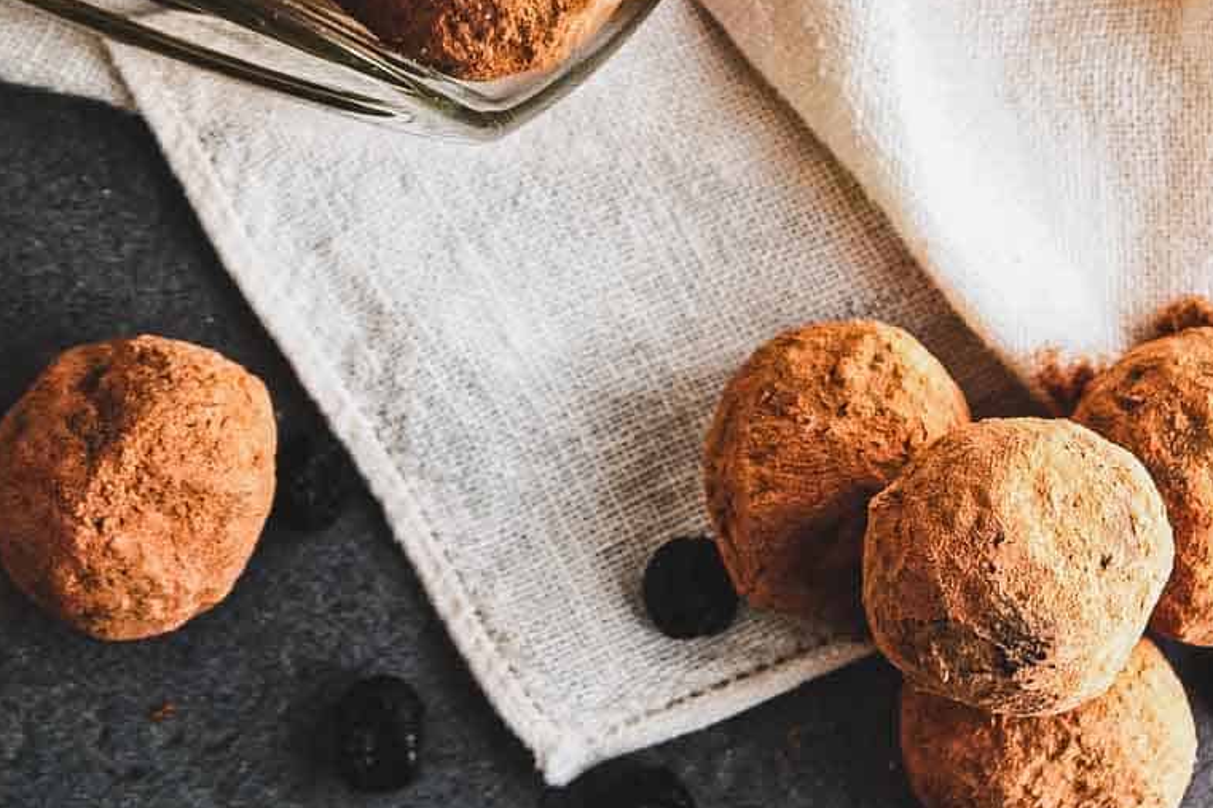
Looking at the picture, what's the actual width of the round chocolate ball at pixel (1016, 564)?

2.9 cm.

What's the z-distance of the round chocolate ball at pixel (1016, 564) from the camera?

39.9 cm.

